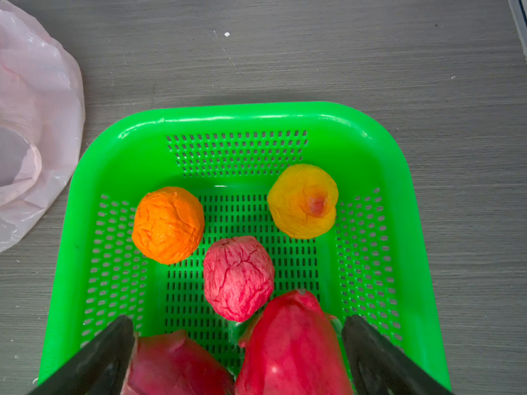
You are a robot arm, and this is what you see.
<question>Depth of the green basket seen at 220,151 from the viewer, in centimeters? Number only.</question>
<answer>21.7</answer>
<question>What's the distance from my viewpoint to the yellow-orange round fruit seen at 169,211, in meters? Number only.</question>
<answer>0.202</answer>
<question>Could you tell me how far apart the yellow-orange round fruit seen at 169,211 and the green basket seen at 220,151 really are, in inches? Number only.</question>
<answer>2.8</answer>
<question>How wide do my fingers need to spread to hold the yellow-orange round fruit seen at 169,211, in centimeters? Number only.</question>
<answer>6.4</answer>
